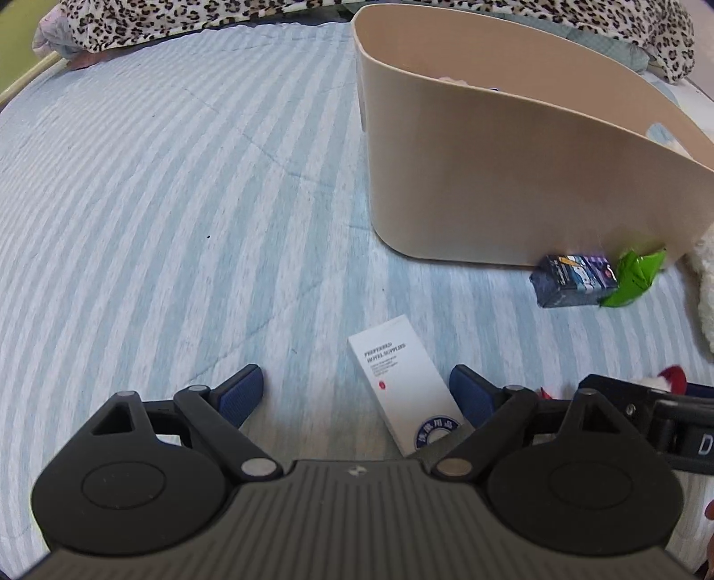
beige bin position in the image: x=491, y=179
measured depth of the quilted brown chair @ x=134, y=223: Can't see any quilted brown chair
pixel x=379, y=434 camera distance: 0.139 meters
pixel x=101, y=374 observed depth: 0.140 meters
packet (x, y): x=634, y=277
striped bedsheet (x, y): x=156, y=201
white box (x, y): x=402, y=379
